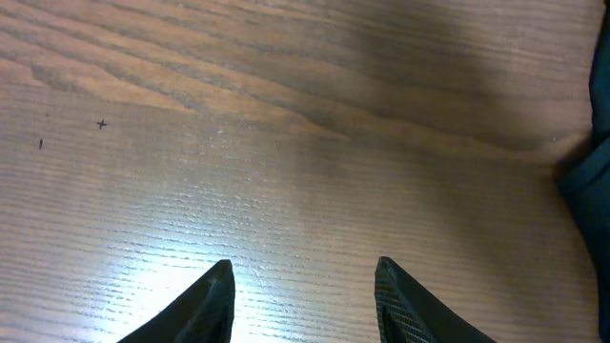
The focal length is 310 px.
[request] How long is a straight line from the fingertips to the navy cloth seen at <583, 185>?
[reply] 22.9 centimeters
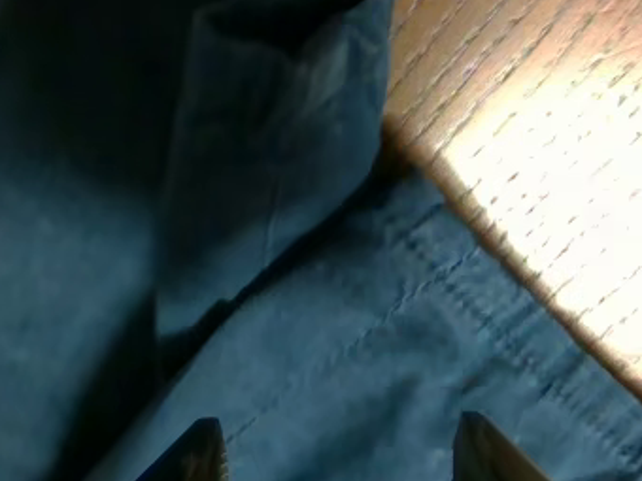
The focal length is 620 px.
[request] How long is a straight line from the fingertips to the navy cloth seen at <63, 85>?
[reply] 8.9 centimeters
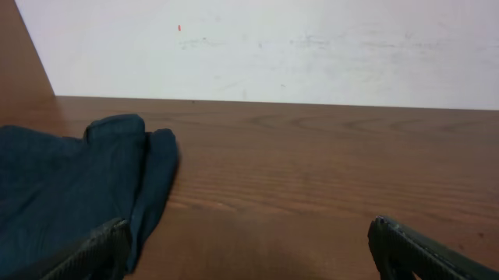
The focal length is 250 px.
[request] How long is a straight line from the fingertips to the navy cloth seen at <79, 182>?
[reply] 27.9 centimeters
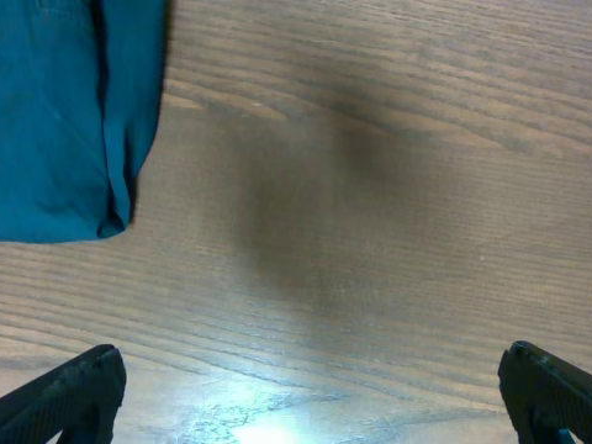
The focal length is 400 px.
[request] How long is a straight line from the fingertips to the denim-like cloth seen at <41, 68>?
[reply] 24.8 centimeters
